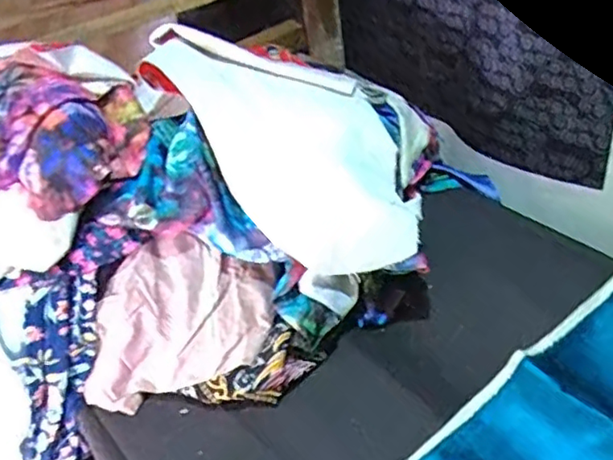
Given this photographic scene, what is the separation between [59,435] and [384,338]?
30.3cm

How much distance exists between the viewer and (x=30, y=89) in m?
0.56

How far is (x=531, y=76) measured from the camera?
730 millimetres

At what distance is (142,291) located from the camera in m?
0.53

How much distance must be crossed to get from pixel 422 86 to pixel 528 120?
242 millimetres

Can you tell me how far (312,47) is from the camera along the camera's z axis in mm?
1109

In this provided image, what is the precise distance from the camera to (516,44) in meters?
0.73

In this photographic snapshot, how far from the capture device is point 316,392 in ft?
1.68

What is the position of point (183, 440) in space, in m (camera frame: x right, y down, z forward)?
(-0.099, 0.169, 0.487)

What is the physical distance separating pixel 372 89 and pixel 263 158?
0.503 ft

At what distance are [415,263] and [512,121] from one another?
1.109 feet

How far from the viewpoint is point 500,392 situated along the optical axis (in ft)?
1.54

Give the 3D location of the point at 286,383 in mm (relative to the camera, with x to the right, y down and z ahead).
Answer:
(-16, 127, 504)

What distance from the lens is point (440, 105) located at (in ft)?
3.11

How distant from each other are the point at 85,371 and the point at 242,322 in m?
0.14

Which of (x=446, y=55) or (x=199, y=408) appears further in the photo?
(x=446, y=55)

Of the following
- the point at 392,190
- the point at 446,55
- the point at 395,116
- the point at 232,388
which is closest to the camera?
the point at 232,388

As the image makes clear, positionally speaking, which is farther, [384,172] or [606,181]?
[606,181]

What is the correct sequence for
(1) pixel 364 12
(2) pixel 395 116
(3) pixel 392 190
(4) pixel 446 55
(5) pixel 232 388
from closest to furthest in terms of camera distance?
(5) pixel 232 388, (3) pixel 392 190, (2) pixel 395 116, (4) pixel 446 55, (1) pixel 364 12

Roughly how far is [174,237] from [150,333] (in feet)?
0.28

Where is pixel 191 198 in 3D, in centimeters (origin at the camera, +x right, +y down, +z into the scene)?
(-10.0, -2.8, 53.1)

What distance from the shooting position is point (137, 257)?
0.54 m
